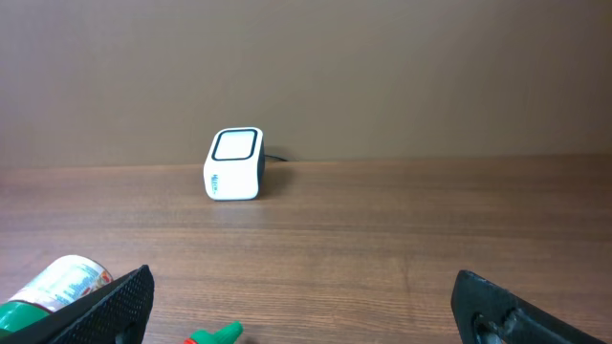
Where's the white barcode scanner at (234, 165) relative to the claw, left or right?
left
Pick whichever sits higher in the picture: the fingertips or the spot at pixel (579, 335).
the fingertips
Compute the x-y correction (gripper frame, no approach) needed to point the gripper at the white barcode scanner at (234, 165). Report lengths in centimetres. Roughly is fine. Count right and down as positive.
[-11, 13]
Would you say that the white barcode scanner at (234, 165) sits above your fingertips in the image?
yes
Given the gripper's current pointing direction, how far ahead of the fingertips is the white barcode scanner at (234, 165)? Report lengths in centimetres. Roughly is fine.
38
